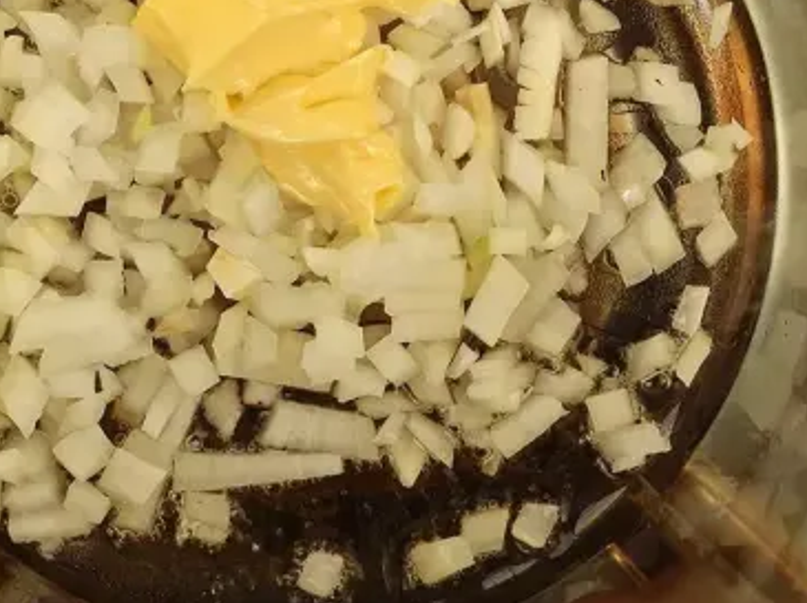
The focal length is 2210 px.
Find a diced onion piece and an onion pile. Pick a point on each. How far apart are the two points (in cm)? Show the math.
Diced onion piece: at (253, 469), depth ≈ 37.0 cm
Onion pile: at (233, 290), depth ≈ 36.6 cm
Gap across the image ≈ 3.1 cm
Depth gap = 37.0 - 36.6 = 0.4 cm
Straight-line distance = sqrt(gap across the image^2 + depth gap^2) = sqrt(3.1^2 + 0.4^2) = 3.1 cm
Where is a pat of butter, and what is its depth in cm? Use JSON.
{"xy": [295, 45], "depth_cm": 35.9}
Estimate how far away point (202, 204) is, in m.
0.370
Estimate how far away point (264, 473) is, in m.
0.370
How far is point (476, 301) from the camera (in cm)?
36.7
